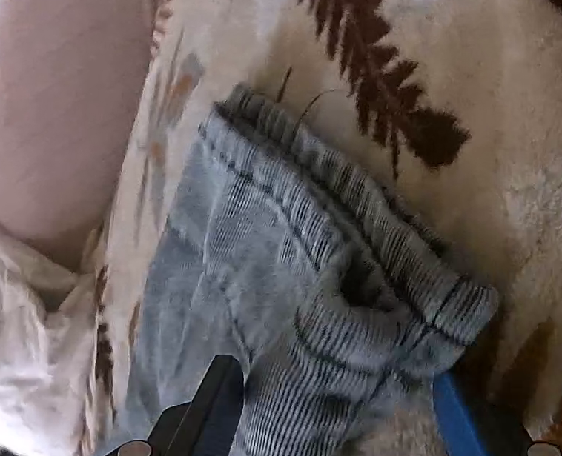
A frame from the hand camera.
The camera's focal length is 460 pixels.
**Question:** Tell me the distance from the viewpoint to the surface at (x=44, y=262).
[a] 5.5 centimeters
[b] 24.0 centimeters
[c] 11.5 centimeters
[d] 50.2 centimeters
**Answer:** d

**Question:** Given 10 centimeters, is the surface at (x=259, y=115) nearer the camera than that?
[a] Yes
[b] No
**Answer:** b

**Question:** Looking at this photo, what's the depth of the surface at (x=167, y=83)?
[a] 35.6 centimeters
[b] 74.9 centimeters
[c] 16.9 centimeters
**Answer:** a

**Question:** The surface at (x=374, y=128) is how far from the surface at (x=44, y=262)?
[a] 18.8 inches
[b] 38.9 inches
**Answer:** a

